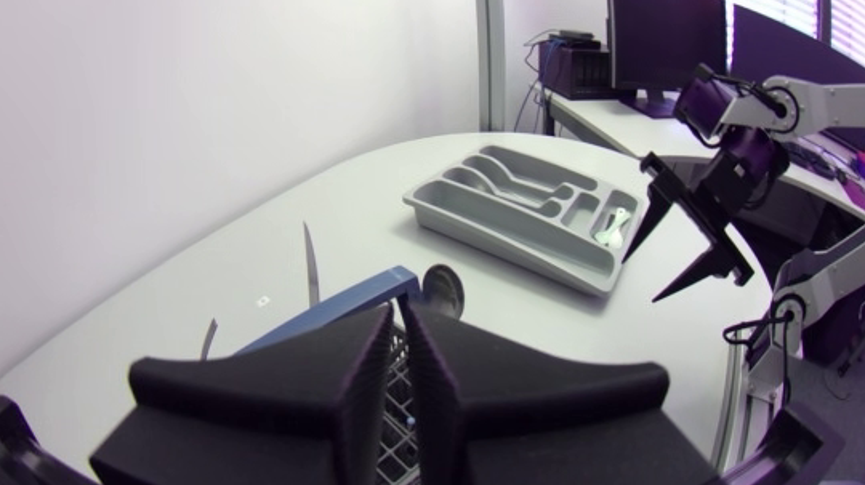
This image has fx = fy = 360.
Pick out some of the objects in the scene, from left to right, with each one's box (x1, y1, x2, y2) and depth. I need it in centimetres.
- gray cutlery tray: [404, 146, 647, 296]; 53.0 cm
- black desktop computer: [538, 37, 636, 101]; 114.1 cm
- white plastic utensil: [594, 208, 631, 248]; 53.1 cm

